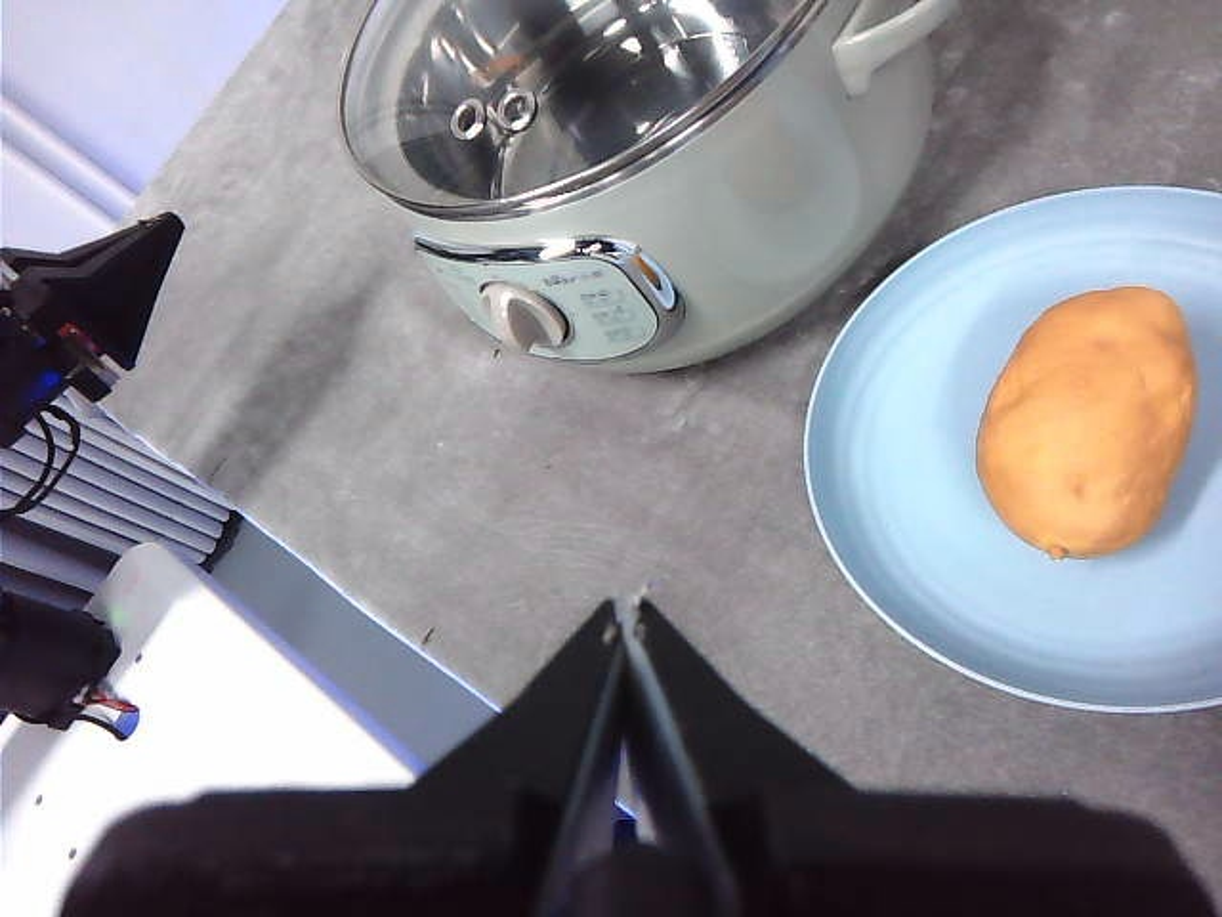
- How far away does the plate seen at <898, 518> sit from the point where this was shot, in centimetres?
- 34 centimetres
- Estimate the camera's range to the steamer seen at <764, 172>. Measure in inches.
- 12 inches
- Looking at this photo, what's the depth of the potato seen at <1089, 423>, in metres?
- 0.27 metres
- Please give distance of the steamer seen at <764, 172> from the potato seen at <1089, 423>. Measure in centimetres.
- 14 centimetres
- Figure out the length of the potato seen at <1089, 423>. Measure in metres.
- 0.09 metres
